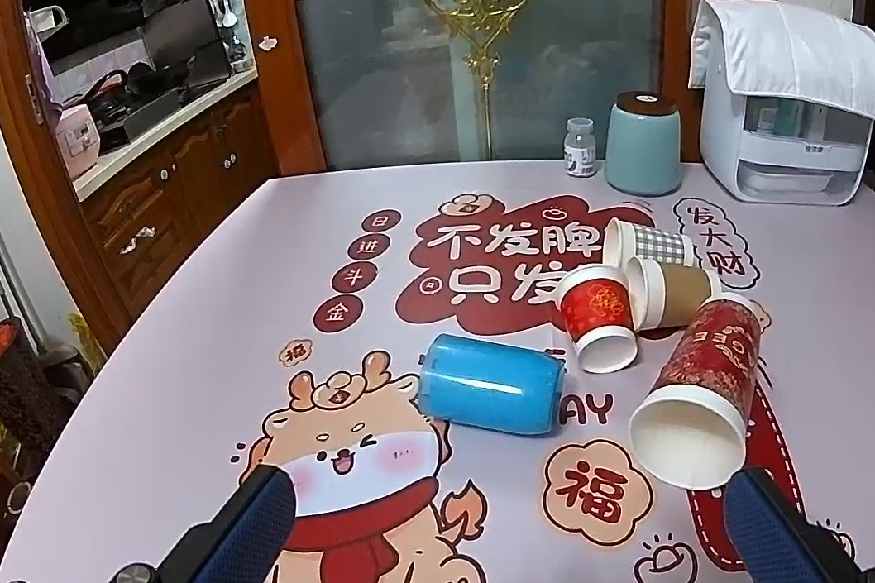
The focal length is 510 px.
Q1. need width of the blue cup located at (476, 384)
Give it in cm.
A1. Probably around 6.7 centimetres.

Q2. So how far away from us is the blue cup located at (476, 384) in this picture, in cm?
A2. It's 38.3 centimetres away.

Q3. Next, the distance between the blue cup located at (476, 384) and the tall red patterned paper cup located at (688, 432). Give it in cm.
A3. Somewhere around 16.3 centimetres.

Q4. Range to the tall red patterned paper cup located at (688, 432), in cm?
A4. The tall red patterned paper cup located at (688, 432) sits about 35.4 centimetres away.

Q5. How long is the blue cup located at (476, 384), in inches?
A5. Probably 4.2 inches.

